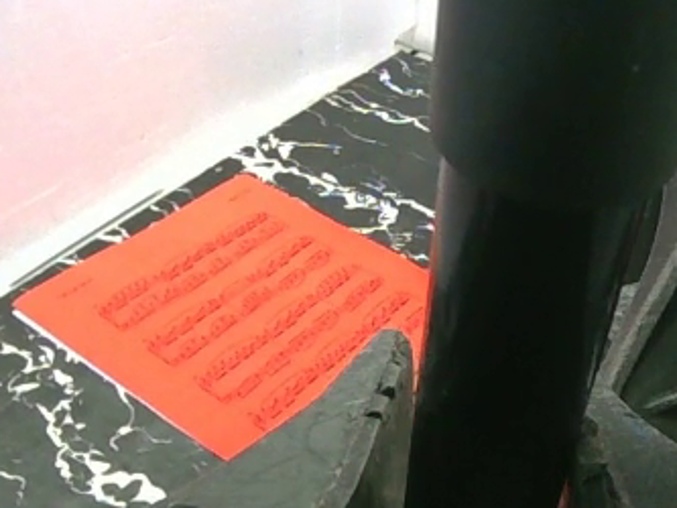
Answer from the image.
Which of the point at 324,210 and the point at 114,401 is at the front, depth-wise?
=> point at 114,401
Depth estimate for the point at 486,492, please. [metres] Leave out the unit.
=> 0.100
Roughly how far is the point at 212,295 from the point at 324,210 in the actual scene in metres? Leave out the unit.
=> 0.125
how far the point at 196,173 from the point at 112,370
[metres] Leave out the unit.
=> 0.215
